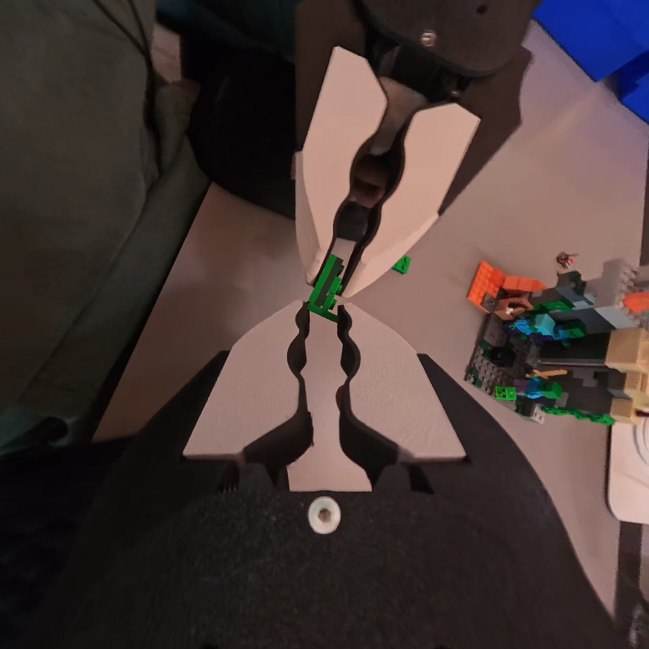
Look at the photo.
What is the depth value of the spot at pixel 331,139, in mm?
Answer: 112
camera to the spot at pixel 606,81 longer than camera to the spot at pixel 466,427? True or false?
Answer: True.
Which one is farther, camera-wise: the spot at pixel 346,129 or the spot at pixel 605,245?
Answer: spot at pixel 605,245
